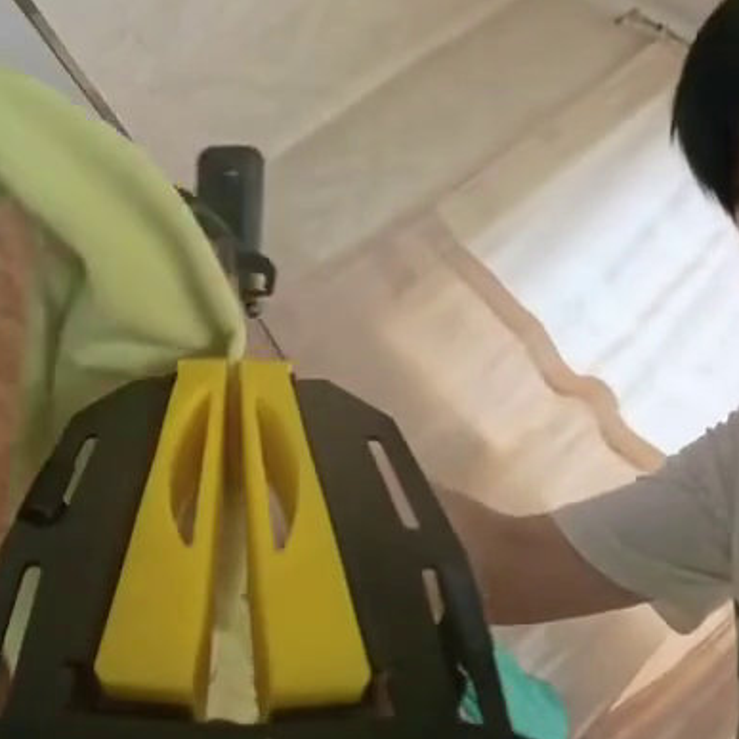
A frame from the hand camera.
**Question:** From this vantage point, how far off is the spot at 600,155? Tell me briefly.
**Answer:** 1.96 m from the camera.

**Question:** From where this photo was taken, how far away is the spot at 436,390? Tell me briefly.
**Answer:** The depth is 1.78 m.

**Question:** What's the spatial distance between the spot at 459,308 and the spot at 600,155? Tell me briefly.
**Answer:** Around 0.87 m.

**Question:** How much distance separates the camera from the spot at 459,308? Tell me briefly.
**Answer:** Close to 1.87 m.

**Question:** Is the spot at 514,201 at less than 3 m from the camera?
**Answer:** yes

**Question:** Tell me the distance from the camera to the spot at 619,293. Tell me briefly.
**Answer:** The depth is 1.83 m.

